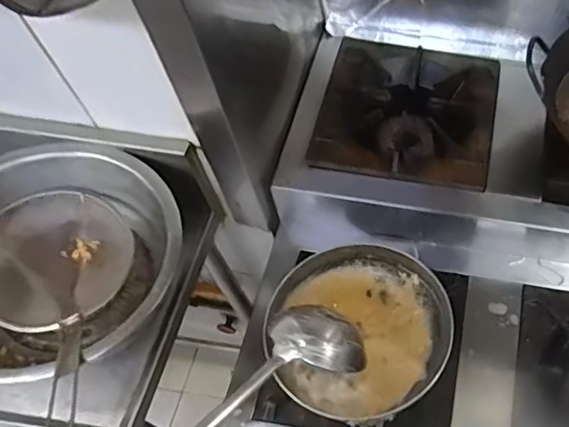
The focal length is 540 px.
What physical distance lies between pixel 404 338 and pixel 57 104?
32.77 inches

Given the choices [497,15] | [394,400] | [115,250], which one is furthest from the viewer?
[497,15]

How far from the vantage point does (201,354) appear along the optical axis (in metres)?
1.66

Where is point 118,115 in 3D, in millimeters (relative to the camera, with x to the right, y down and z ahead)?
(-230, -137, 919)

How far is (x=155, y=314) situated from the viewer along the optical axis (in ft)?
2.78

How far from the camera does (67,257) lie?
89.6cm

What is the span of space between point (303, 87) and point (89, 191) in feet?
1.30

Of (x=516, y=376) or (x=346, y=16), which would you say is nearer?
(x=516, y=376)

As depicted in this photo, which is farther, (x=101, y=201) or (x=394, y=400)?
(x=101, y=201)

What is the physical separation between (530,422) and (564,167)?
42.9cm

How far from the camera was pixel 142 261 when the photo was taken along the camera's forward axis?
86.9 cm

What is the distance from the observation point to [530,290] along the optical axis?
83.1cm

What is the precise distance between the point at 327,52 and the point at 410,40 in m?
0.16

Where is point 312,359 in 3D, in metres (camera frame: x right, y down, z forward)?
(0.038, 0.187, 0.673)

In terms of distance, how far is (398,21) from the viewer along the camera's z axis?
1066 mm

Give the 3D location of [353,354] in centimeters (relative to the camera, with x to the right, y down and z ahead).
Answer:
(9.1, 18.4, 67.9)

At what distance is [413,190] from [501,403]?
1.280 ft

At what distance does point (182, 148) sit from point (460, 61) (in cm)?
51.2

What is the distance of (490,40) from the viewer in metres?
1.03

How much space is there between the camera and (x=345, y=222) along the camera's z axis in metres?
0.97

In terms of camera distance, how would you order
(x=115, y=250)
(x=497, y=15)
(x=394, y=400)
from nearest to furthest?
(x=394, y=400) → (x=115, y=250) → (x=497, y=15)

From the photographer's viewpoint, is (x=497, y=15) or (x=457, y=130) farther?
(x=497, y=15)

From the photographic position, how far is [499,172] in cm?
96.4
